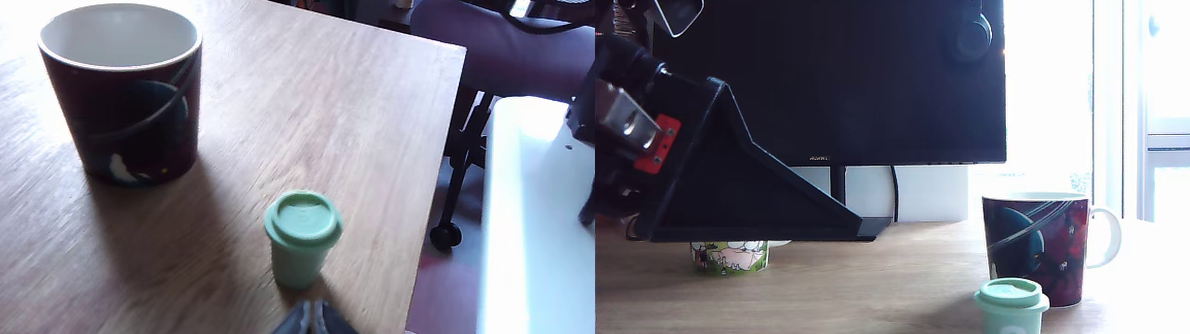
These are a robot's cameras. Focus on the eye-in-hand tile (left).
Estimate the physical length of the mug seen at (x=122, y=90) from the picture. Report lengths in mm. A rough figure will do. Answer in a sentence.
The estimated length of the mug seen at (x=122, y=90) is 105 mm.
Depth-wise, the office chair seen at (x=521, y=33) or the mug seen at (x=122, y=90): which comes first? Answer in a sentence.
Of the two, the office chair seen at (x=521, y=33) and the mug seen at (x=122, y=90), the one nearest the camera is the mug.
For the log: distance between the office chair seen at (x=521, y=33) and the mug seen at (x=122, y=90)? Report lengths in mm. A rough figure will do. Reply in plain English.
Straight-line distance, the office chair seen at (x=521, y=33) to the mug seen at (x=122, y=90): 1262 mm.
